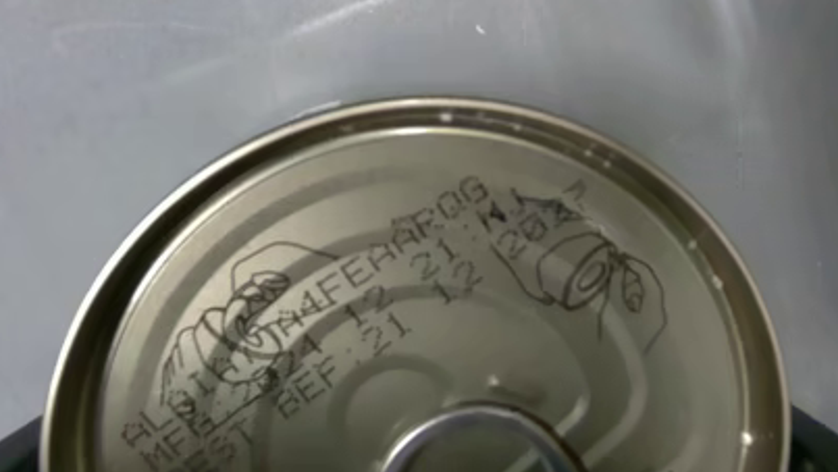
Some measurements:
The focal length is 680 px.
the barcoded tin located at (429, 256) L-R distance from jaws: 0.1 cm to the right
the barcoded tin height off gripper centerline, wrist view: 2.9 cm up
